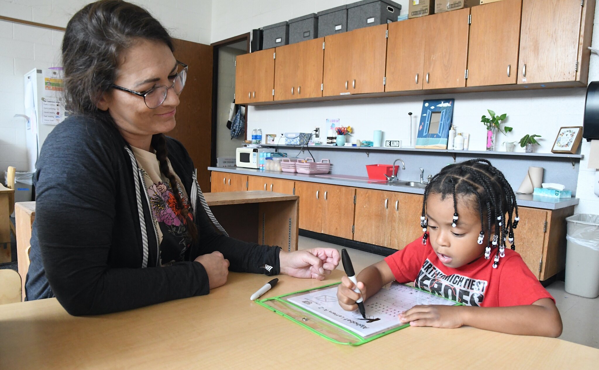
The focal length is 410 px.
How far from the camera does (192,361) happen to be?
653 mm

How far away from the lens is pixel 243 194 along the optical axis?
96.1 inches

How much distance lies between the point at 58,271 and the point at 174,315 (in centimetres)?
24

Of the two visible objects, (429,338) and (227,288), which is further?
(227,288)

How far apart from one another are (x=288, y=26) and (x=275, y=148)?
162 cm

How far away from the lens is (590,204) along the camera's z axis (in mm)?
3238

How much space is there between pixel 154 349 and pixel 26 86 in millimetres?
5771

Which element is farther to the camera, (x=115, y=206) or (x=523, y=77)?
(x=523, y=77)

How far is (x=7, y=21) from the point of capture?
5.10 metres

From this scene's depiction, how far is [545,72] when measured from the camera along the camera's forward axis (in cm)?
311

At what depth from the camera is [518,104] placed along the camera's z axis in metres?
3.57

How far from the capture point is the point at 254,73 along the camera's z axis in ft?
18.2

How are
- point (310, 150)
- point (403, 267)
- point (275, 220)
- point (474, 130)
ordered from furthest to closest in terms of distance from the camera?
point (310, 150) → point (474, 130) → point (275, 220) → point (403, 267)

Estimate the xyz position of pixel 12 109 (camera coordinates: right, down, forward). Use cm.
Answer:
(-368, -97, 528)

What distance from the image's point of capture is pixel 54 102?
16.7ft

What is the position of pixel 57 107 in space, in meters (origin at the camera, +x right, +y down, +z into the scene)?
(-3.02, -0.96, 5.14)

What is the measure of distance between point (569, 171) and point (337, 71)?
7.86 feet

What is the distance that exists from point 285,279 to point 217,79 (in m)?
6.09

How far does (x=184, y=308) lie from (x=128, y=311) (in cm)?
11

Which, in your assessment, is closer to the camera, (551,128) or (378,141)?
(551,128)

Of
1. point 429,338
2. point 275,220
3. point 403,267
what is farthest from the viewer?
point 275,220

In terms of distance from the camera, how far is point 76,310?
2.65ft

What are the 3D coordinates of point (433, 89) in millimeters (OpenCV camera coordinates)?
(1217, -870, 3744)
